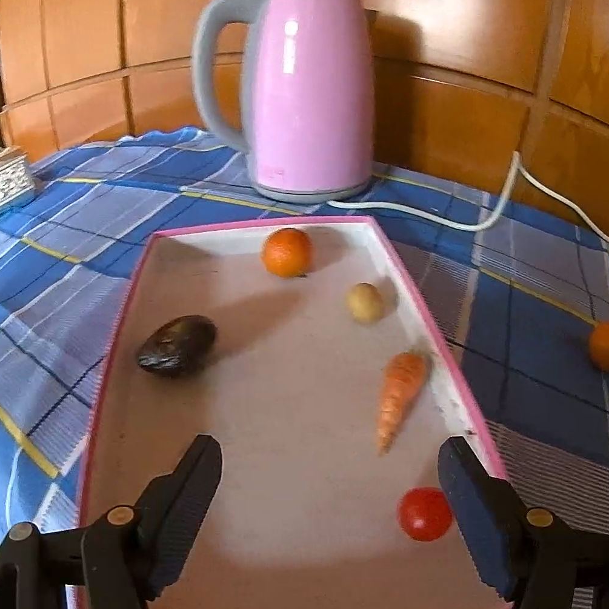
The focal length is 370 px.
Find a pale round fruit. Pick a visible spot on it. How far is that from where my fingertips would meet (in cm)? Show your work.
Where the fingertips would meet: at (327, 437), depth ≈ 13.1 cm
Pale round fruit: at (364, 302), depth ≈ 24.0 cm
Forward = object depth − fingertip depth = 24.0 − 13.1 = 10.9 cm
Right of the fingertips ≈ 2.4 cm
Down from the fingertips ≈ -5.9 cm
Straight-line distance = √(forward² + right² + down²) = √(10.9² + 2.4² + (-5.9)²) = 12.6 cm
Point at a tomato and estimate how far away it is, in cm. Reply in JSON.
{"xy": [423, 514], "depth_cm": 14.1}
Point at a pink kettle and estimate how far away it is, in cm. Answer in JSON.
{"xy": [298, 94], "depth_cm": 30.2}
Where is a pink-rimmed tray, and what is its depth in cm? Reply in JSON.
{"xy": [113, 337], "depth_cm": 19.2}
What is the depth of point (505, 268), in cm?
32.4
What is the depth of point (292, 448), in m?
0.184
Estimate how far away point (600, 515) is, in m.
0.160
